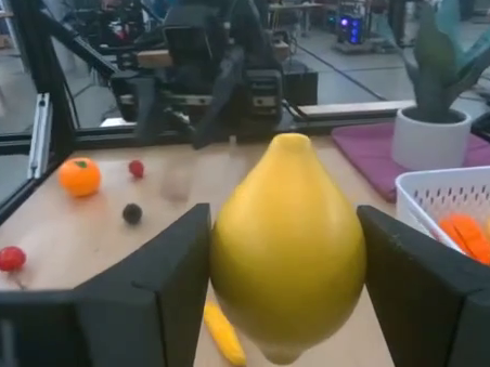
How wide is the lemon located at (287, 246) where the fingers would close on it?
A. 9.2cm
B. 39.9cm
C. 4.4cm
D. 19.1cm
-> C
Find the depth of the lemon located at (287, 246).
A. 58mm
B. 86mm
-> B
